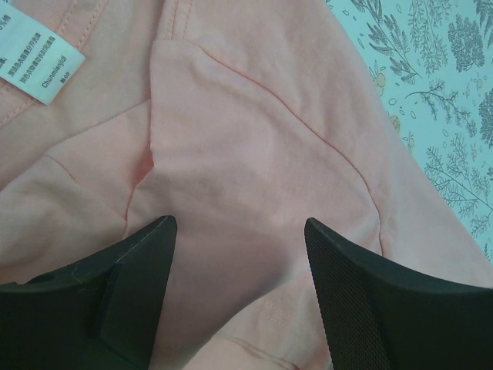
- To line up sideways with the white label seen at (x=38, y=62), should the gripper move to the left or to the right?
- left
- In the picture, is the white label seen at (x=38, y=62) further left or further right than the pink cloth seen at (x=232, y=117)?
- left
